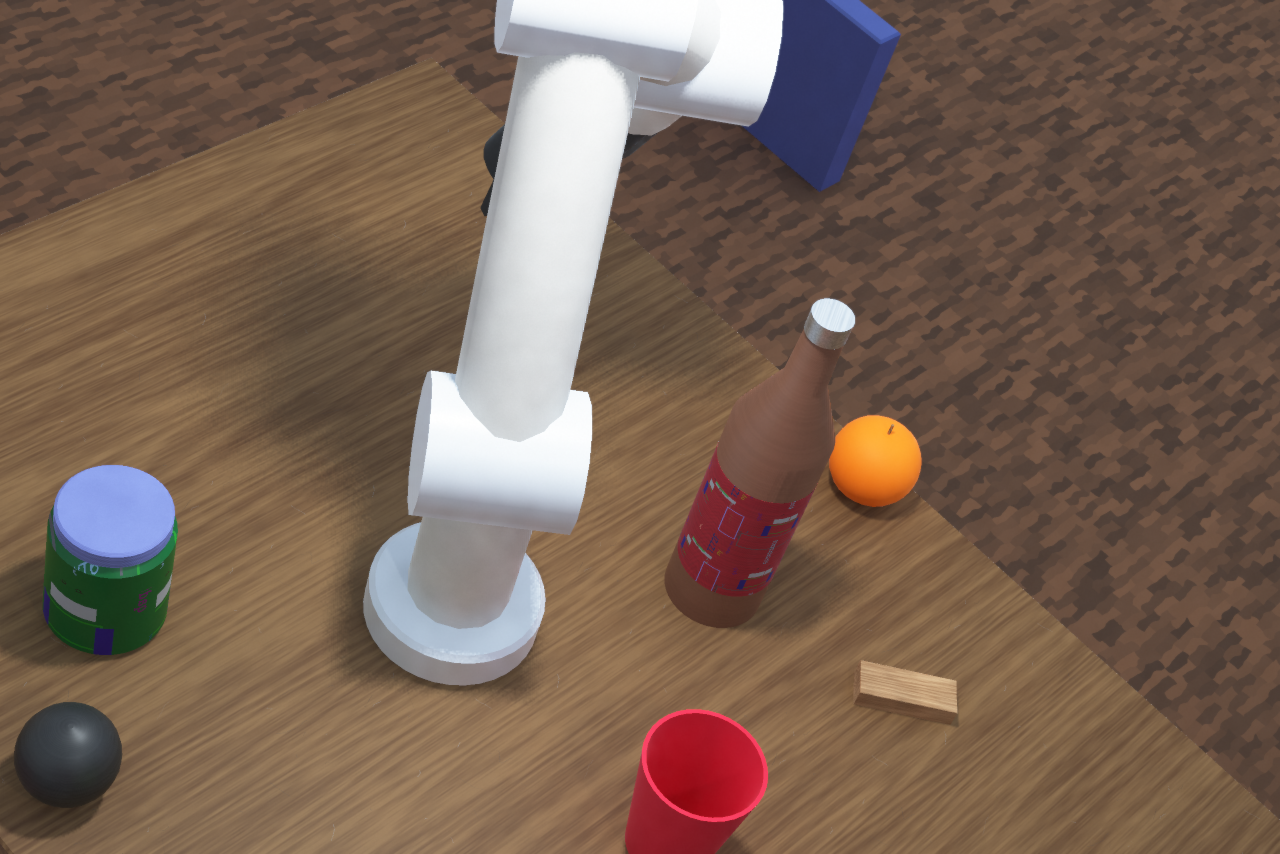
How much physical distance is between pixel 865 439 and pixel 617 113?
1.576ft

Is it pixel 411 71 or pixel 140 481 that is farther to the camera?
pixel 411 71

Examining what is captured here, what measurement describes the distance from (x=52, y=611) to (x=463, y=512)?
0.292 metres

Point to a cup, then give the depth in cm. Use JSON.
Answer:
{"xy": [695, 781], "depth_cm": 146.2}

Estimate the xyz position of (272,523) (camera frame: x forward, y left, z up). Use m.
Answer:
(1.563, 0.268, -0.070)

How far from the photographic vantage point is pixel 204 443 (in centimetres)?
159.7

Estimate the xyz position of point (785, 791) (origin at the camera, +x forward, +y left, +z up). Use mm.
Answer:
(1518, -103, -258)

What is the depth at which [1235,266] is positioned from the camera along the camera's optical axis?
140.48 inches

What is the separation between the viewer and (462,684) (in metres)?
1.505

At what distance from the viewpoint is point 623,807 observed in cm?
147.6

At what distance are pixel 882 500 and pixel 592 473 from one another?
22.9cm

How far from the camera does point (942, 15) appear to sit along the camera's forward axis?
3841 mm

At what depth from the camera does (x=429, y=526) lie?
1449 mm

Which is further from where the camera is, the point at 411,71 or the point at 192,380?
the point at 411,71

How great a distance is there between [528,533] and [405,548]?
0.124 metres

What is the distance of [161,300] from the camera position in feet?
5.511

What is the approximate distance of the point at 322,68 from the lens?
3339mm

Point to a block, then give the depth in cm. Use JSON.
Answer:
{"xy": [905, 692], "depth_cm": 158.1}
